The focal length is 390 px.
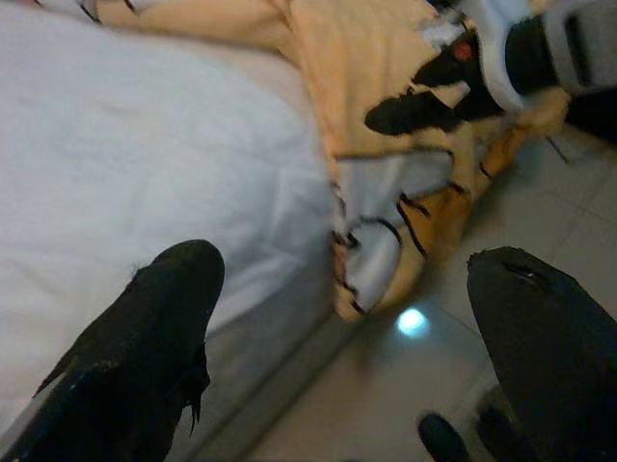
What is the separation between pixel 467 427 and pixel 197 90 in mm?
812

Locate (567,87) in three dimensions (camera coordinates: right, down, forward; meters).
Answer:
(0.150, -0.086, 0.229)

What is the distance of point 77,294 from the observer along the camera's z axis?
1.014 ft

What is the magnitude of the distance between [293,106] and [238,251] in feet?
0.582

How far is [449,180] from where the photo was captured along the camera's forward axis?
1.621 feet

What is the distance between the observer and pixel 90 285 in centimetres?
31.3

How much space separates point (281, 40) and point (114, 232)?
27.9 cm

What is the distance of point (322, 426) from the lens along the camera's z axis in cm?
82.3

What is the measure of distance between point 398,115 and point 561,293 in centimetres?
25.9

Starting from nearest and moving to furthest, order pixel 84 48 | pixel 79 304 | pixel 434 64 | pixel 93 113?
pixel 434 64 < pixel 79 304 < pixel 93 113 < pixel 84 48

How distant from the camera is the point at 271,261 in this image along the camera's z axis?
15.79 inches

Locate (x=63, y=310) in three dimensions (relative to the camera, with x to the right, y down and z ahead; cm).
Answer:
(-19.3, 6.0, 30.3)

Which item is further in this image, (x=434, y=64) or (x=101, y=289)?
(x=101, y=289)

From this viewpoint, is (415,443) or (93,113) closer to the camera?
(93,113)

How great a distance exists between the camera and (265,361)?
1.710 feet

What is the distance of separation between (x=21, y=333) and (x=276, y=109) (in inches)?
12.13

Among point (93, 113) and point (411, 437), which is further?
point (411, 437)

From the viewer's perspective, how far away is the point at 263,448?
2.651 ft

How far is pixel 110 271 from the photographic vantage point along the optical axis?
32.1cm

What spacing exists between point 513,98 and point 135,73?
40.4 centimetres

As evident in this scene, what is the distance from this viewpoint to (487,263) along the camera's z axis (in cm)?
9.2

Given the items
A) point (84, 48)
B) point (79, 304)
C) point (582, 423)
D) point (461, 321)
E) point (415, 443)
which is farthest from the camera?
point (461, 321)

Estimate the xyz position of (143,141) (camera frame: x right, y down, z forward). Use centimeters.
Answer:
(-16.9, -9.2, 39.2)
